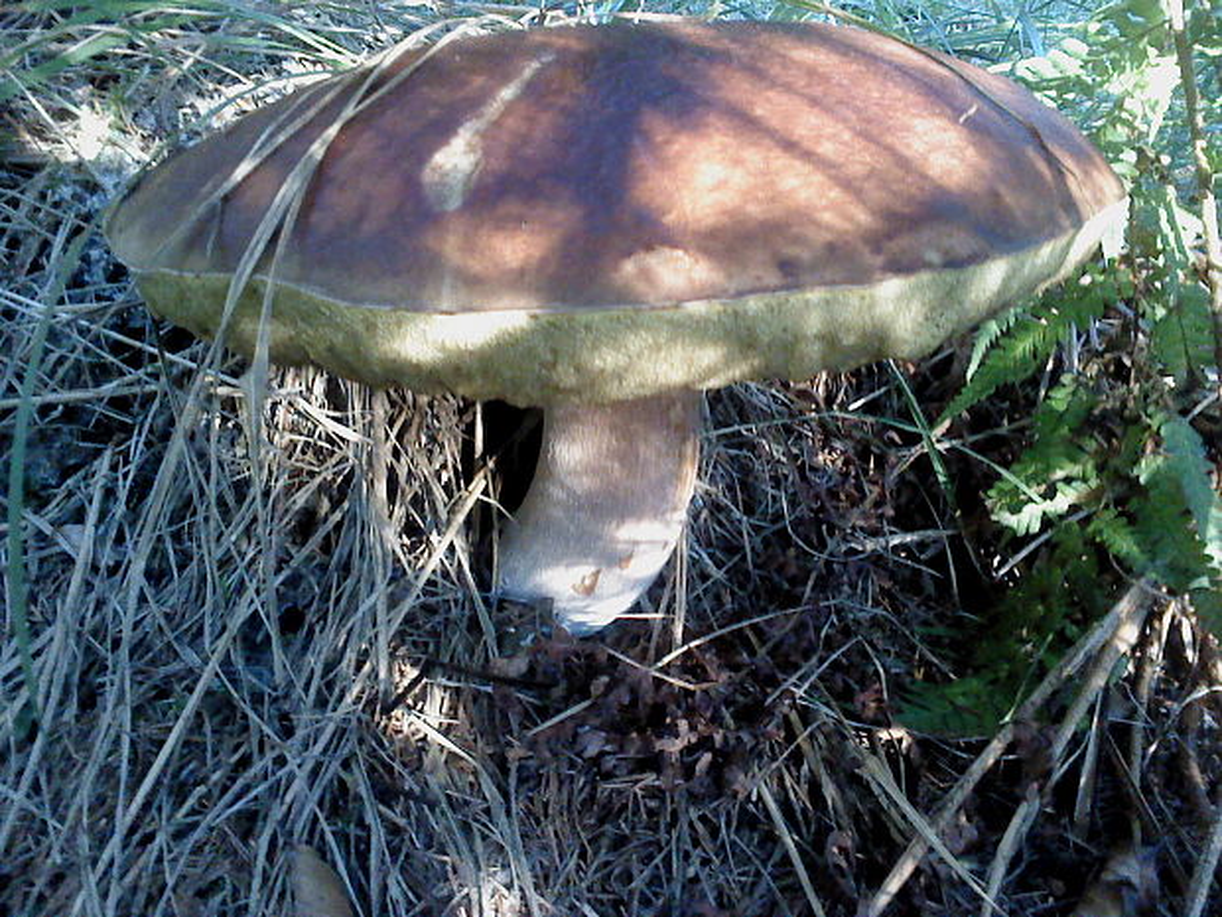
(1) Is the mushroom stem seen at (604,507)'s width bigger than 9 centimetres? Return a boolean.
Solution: False
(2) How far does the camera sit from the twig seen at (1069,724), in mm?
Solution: About 310 millimetres
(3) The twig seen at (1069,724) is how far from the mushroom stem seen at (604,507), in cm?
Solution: About 13.4 centimetres
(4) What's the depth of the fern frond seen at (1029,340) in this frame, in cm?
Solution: About 31.3 centimetres
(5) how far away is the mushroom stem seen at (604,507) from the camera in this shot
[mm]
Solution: About 316 millimetres
